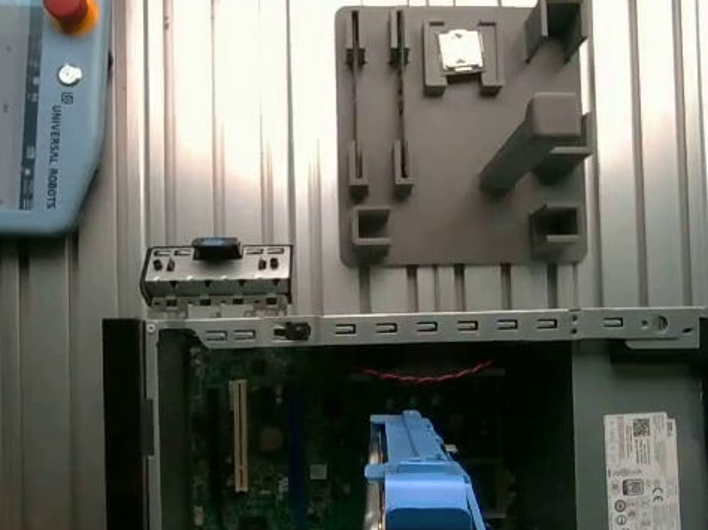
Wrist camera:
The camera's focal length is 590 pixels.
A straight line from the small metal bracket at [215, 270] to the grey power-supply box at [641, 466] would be 0.274 metres long.
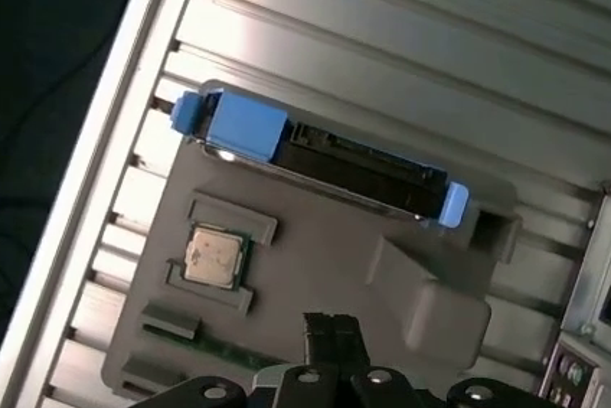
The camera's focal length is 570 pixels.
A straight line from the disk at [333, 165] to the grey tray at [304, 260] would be 0.161 metres long.
